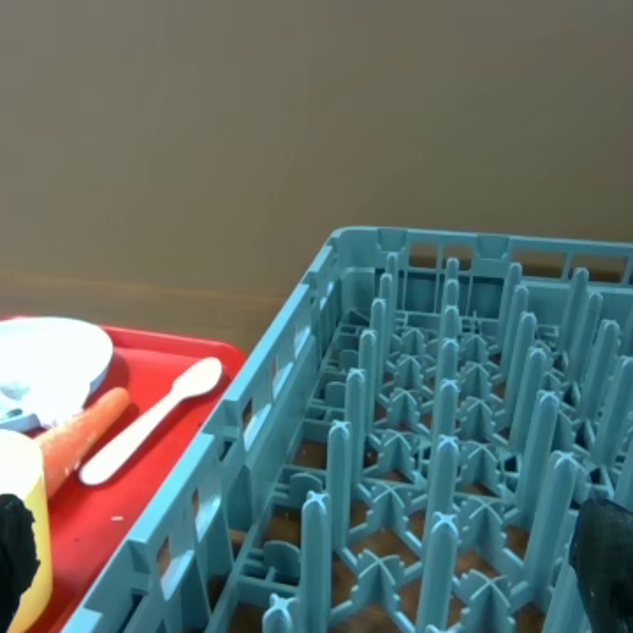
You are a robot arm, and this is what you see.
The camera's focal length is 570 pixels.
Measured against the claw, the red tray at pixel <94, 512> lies left.
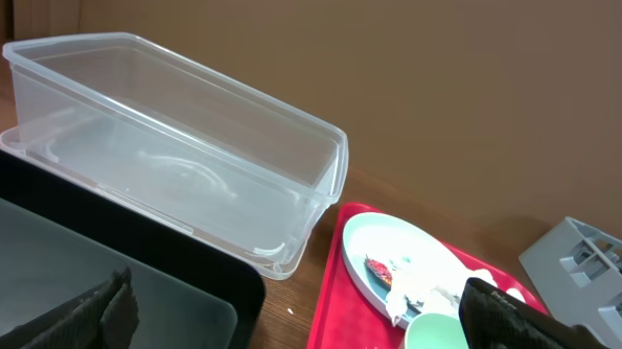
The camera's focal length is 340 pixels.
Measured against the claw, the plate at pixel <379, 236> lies right.
